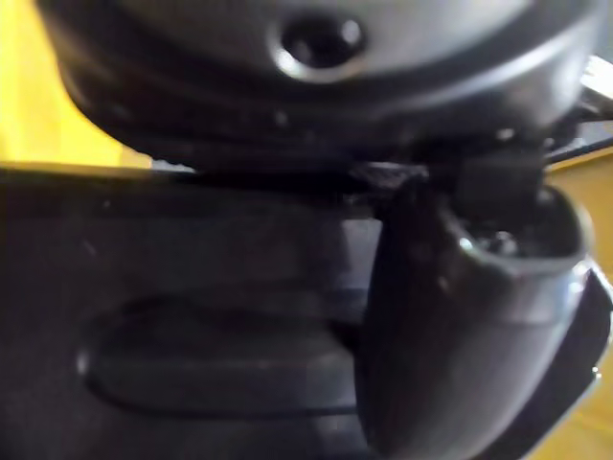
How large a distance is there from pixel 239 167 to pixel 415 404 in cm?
6.4

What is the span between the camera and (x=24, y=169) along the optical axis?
6.7 cm

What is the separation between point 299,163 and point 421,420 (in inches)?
2.45

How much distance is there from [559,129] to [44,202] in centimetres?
10.5

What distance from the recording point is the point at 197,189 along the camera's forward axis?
0.073m

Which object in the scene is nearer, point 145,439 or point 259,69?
point 259,69

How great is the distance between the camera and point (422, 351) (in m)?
0.057

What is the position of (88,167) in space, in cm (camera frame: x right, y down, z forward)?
(-5.6, -1.9, 6.9)

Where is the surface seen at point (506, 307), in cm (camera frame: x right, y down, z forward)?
(3.0, 1.0, 4.6)

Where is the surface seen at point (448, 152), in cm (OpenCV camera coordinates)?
(2.2, -1.5, 4.7)

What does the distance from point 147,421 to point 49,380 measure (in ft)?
0.102

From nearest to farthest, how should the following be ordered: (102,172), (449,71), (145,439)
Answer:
(449,71) → (102,172) → (145,439)

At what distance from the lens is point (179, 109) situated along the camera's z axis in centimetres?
5.2

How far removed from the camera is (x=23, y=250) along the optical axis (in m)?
0.068

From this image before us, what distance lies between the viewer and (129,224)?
71 mm

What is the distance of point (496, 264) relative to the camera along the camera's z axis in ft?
0.145

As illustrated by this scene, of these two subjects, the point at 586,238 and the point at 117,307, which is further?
the point at 117,307

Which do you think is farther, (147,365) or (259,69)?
(147,365)

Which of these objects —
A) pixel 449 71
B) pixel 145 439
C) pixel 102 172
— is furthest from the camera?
pixel 145 439

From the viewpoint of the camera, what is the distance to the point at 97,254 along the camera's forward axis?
0.072m

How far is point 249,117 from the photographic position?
0.050 meters

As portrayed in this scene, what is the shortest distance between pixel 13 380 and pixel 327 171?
100 millimetres
